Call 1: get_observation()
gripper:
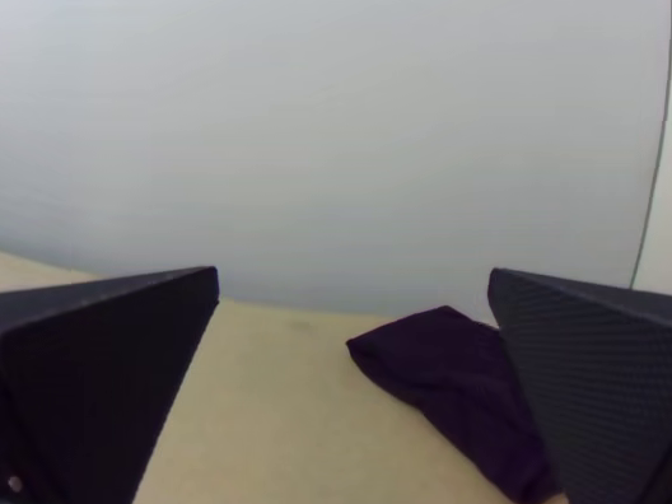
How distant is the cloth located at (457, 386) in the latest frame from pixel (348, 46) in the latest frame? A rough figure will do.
43 centimeters
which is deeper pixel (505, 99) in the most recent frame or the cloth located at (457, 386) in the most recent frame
pixel (505, 99) in the most recent frame
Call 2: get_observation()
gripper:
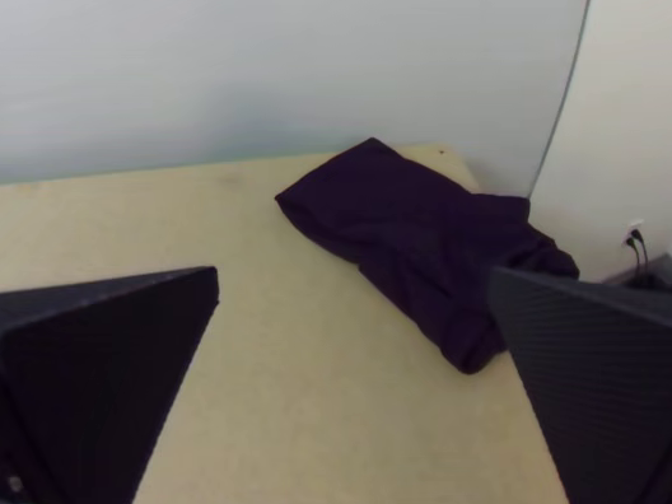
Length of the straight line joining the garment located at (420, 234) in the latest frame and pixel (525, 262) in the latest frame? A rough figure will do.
10 centimeters
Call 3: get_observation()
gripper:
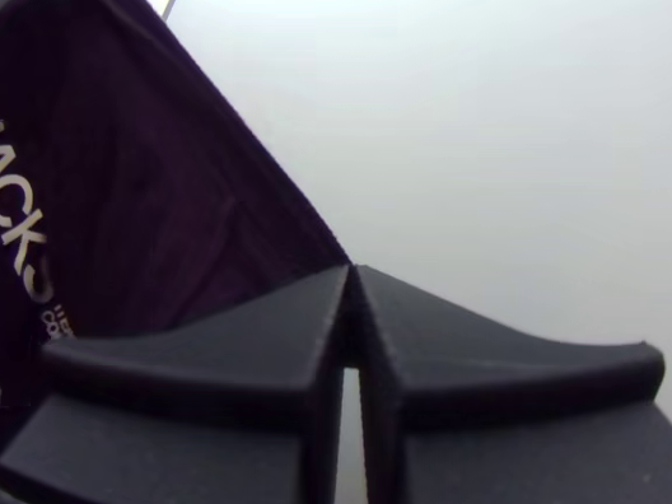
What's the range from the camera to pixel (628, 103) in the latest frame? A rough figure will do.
41 centimeters
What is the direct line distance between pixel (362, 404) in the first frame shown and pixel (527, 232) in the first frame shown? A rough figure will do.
39 centimeters
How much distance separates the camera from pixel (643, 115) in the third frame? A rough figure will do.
40 centimeters
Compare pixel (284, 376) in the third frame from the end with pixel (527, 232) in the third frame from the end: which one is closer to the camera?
pixel (284, 376) in the third frame from the end
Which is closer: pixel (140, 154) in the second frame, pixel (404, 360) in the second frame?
pixel (404, 360) in the second frame
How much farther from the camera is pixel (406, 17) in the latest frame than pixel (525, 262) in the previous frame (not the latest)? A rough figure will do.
13 centimeters
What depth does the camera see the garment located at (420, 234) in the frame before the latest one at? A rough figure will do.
41 centimeters
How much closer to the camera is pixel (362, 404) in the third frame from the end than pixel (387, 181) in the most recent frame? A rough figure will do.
8 centimeters
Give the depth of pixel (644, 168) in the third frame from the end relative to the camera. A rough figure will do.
62 centimeters
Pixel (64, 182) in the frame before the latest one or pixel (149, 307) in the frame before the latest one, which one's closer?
pixel (149, 307) in the frame before the latest one
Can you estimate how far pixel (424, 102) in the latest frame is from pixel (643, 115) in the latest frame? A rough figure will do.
27 centimeters
